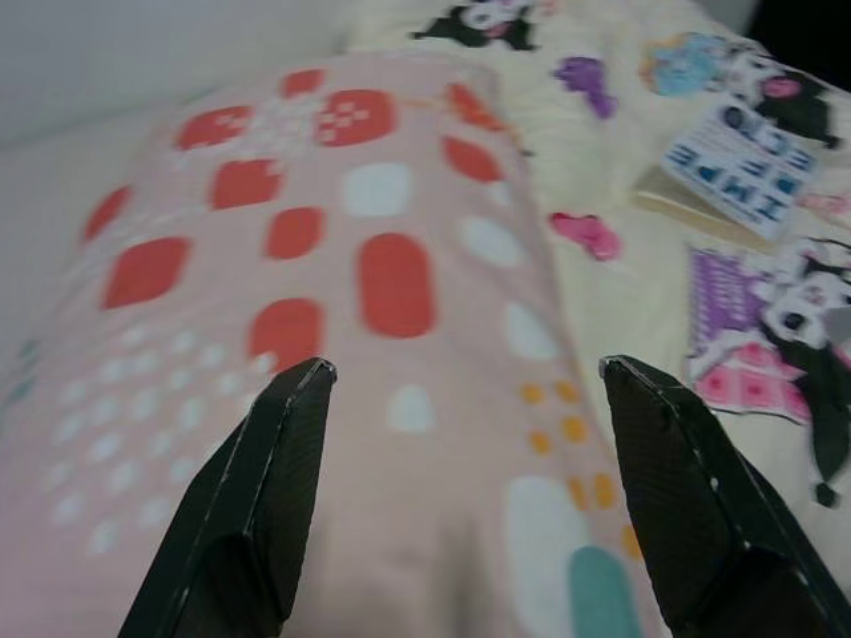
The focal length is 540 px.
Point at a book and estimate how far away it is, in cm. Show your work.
Location: (731, 176)
Edge pixels: (672, 144), (794, 206)
Apparent size = sqrt((794 - 672)^2 + (206 - 144)^2) = 137 px
True size: about 14.1 cm
Depth = focal length * true size / apparent size = 540 * 14.1 / 137 = 55.6 cm
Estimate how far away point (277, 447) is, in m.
0.08
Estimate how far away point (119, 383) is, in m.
0.28
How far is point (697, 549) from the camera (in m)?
0.07
